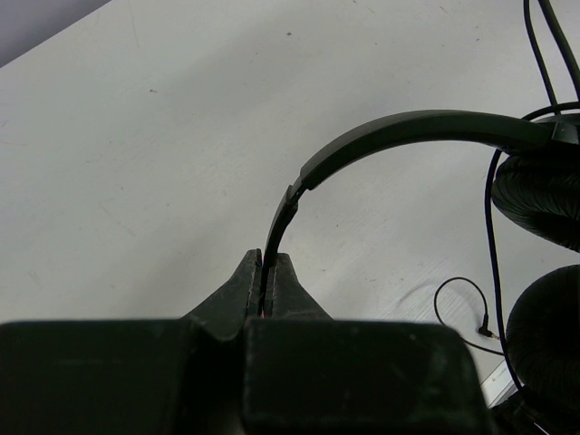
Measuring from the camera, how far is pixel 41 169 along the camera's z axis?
0.445 m

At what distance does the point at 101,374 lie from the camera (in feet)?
0.104

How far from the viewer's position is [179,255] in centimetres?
41.6

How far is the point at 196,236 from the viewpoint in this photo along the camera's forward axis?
421 mm

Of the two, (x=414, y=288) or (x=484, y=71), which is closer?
(x=414, y=288)

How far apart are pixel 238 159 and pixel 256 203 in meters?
0.064

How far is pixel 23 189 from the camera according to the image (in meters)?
0.437

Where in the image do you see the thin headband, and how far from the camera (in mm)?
(399,131), 107 mm

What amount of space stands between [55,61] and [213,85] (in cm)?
22.6

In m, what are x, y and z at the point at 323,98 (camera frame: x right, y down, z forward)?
(0.054, -0.163, 0.472)

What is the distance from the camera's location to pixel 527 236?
419 millimetres

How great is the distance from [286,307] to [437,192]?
1.309 ft

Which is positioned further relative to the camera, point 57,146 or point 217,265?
point 57,146

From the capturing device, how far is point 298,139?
456mm

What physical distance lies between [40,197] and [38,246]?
62 mm

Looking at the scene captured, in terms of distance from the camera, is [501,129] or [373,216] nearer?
[501,129]

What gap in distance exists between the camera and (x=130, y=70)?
48.4 cm

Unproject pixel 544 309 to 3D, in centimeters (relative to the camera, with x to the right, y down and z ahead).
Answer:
(12.0, 4.1, 16.2)
